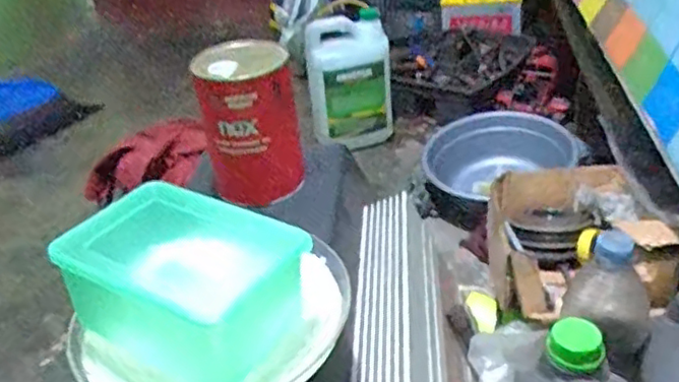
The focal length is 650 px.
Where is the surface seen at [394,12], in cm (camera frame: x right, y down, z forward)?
(17.4, -56.0, 204.0)

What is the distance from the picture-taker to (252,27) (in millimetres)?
2086

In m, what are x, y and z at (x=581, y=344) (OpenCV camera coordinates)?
(0.223, 0.141, 0.597)

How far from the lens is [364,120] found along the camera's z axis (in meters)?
1.49

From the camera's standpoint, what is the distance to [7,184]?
5.959 ft

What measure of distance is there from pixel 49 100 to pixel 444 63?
1025mm

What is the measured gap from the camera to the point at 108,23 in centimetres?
169.1

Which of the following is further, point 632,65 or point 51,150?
point 51,150

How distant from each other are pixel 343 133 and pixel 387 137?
11.5cm

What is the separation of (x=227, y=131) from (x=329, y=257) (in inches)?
7.49

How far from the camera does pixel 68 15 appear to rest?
60.99 inches

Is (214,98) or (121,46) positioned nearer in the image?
(214,98)

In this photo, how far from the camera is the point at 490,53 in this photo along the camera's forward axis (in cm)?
169.0

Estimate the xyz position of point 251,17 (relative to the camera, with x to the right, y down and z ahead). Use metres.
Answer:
(-0.279, -0.549, 2.060)

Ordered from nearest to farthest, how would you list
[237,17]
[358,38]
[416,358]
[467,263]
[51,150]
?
[416,358] < [467,263] < [358,38] < [51,150] < [237,17]

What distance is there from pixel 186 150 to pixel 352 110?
492 millimetres

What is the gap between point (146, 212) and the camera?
50.5cm

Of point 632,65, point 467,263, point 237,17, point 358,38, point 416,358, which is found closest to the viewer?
point 416,358

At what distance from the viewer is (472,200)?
50.61 inches

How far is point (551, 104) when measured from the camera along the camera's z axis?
4.980 feet

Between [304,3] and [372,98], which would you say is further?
[304,3]

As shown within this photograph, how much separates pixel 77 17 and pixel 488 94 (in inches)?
40.06

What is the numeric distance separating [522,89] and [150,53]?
1081 mm
